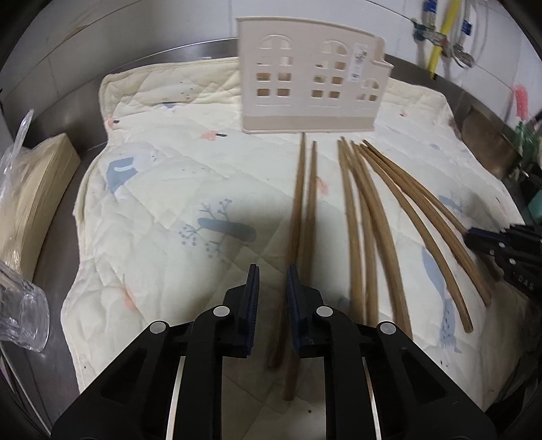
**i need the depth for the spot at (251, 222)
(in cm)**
16.1 cm.

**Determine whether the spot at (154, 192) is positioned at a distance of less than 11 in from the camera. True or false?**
True

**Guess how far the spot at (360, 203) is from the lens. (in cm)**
Approximately 17.7 cm.

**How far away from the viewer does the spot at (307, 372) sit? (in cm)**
Roughly 9.8 cm from the viewpoint.

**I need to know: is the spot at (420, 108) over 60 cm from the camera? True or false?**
False

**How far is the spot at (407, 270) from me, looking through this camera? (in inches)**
The depth is 5.4 in.

